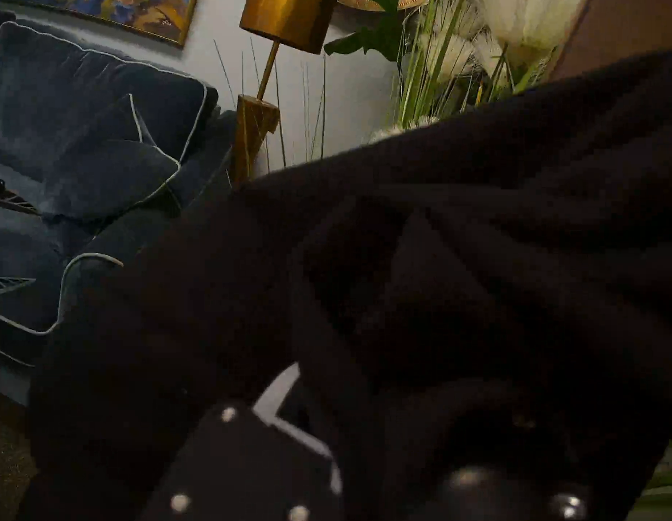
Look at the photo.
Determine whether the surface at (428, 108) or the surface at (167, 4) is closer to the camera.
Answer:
the surface at (428, 108)
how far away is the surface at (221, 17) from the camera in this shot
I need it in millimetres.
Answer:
~1251mm
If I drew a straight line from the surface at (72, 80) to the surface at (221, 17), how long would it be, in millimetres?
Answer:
~585mm
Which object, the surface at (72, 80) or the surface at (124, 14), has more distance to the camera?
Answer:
the surface at (124, 14)
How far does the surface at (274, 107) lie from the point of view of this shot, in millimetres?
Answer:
~928mm
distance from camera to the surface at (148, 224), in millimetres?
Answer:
~852mm
